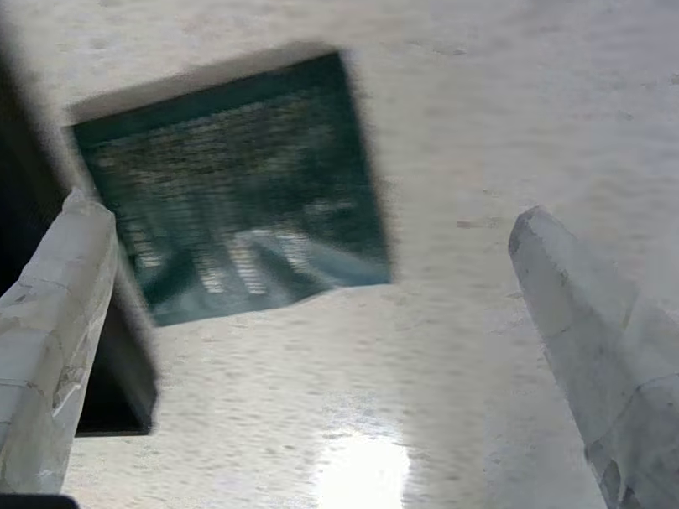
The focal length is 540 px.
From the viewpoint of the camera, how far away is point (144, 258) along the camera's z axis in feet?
0.580

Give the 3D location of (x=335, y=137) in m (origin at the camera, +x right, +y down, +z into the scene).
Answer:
(-0.002, -0.032, 0.151)

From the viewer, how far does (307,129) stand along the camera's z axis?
15.0cm

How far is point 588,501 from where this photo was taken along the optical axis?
0.225m

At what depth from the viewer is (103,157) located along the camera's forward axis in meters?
0.160

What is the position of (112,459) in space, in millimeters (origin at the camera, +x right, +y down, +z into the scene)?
(-106, 97, 240)

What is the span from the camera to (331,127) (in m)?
0.149

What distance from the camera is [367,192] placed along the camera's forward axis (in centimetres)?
15.8

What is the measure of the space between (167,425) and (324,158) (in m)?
0.139

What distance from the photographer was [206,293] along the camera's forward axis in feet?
0.600

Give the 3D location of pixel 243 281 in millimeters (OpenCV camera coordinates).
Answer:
(-33, 9, 183)

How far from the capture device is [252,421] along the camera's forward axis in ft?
0.712

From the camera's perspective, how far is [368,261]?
172 millimetres
